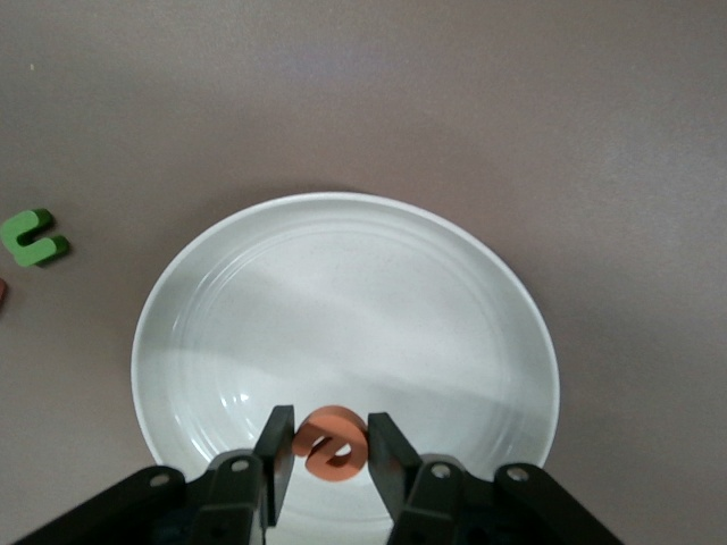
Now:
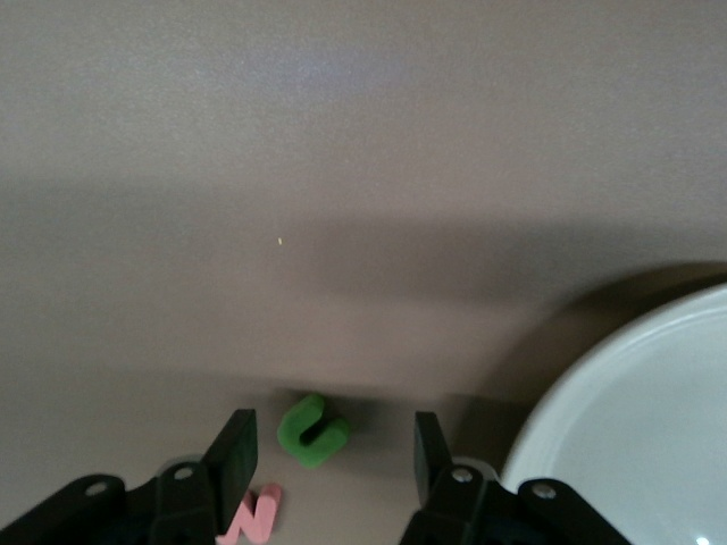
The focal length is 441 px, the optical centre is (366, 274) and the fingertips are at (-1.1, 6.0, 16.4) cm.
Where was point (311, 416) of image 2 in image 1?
[29, 223]
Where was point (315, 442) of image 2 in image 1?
[30, 245]
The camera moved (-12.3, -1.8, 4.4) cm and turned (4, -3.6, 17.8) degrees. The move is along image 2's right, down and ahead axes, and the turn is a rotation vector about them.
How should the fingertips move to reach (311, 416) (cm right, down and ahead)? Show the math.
Match in image 1: (29, 223)
Lens distortion: small
Without the rotation = (29, 223) rotated by (-4, 3.6, -17.8) degrees = (75, 352)
Shift in x = 75 − 311 = -236 px
Pixels from centre = 75 − 366 = -291 px
Depth = (focal length × move right − pixels from centre × move ahead) ÷ shift = (441 × (-12.3) − (-291) × 4.4) ÷ (-236) = (-5424.3 − (-1280.4)) ÷ (-236) = -4143.9 ÷ (-236) = 17.6 cm
Right of the camera = (x − centre x) × depth ÷ focal length = (311 − 366) × 17.6 ÷ 441 = -2.2 cm
Down from the camera = (y − centre y) × depth ÷ focal length = (416 − 274) × 17.6 ÷ 441 = 5.7 cm
Offset = (right, down, depth) − fingertips = (-2.2, 5.7, 17.6) − (-1.1, 6.0, 16.4) = (-1.1, -0.3, 1.2) cm
Is that point where the fingertips would close? maybe
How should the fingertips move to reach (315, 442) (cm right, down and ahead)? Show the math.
Match in image 1: (30, 245)
Lens distortion: small
Without the rotation = (30, 245) rotated by (-4, 3.6, -17.8) degrees = (81, 372)
Shift in x = 81 − 315 = -234 px
Pixels from centre = 81 − 366 = -285 px
Depth = (focal length × move right − pixels from centre × move ahead) ÷ shift = (441 × (-12.3) − (-285) × 4.4) ÷ (-234) = (-5424.3 − (-1254)) ÷ (-234) = -4170.3 ÷ (-234) = 17.8 cm
Right of the camera = (x − centre x) × depth ÷ focal length = (315 − 366) × 17.8 ÷ 441 = -2.1 cm
Down from the camera = (y − centre y) × depth ÷ focal length = (442 − 274) × 17.8 ÷ 441 = 6.8 cm
Offset = (right, down, depth) − fingertips = (-2.1, 6.8, 17.8) − (-1.1, 6.0, 16.4) = (-1.0, 0.8, 1.4) cm
Is that point where the fingertips would close? maybe
